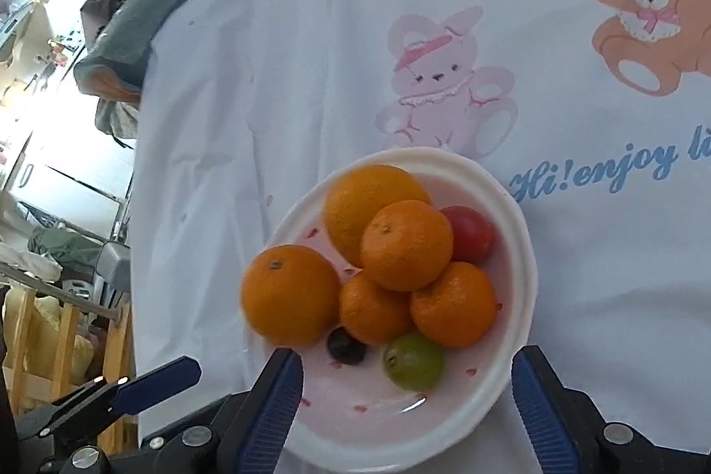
If you subtract the horizontal image position of the dark round fruit near [350, 352] from that of the red fruit near [473, 235], measured from the left edge, is the result positive?
Answer: Yes
Would a rightward swipe starting at the red fruit near [473, 235], as seen by the camera, head toward the dark round fruit near [350, 352]?
Answer: No
